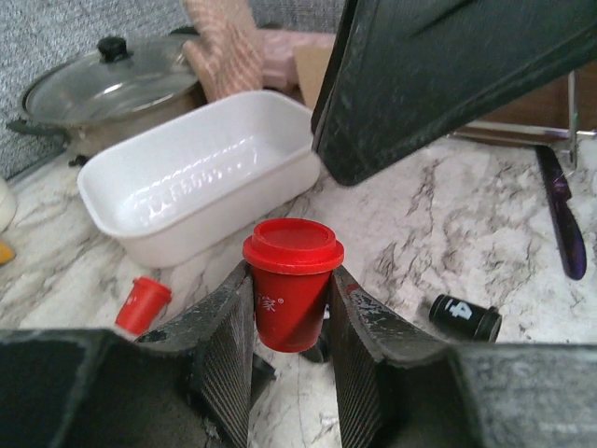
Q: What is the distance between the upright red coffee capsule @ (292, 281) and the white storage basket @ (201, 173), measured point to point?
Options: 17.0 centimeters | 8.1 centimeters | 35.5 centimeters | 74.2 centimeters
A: 35.5 centimeters
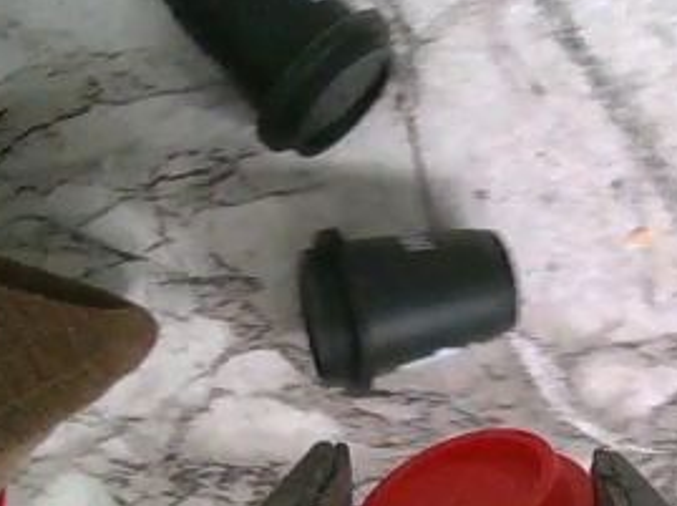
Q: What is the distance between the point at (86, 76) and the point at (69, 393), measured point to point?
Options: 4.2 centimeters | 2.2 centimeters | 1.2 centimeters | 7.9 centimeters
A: 7.9 centimeters
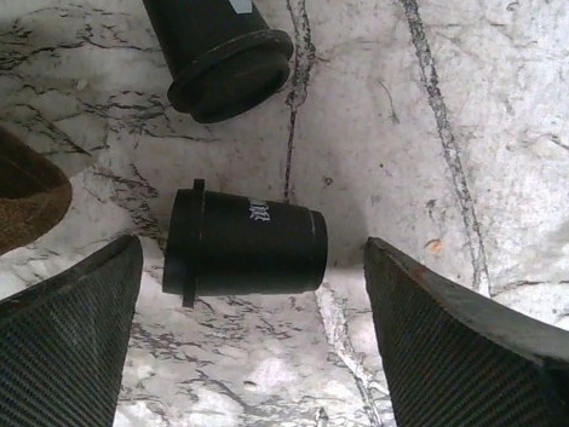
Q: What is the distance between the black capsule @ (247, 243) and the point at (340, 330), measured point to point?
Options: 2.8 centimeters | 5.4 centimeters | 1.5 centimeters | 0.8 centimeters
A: 5.4 centimeters
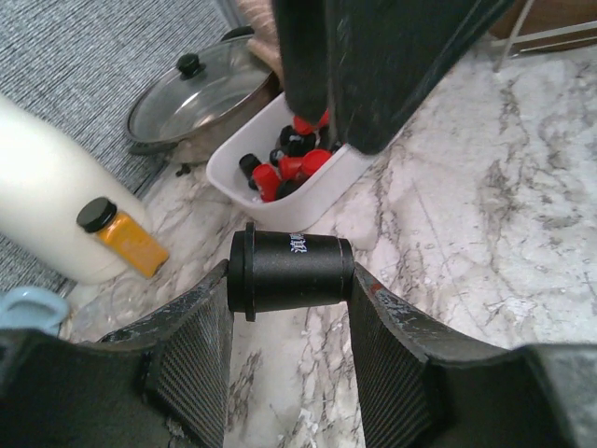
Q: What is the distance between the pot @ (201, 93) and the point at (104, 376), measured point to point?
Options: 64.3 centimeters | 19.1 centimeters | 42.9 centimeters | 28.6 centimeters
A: 64.3 centimeters
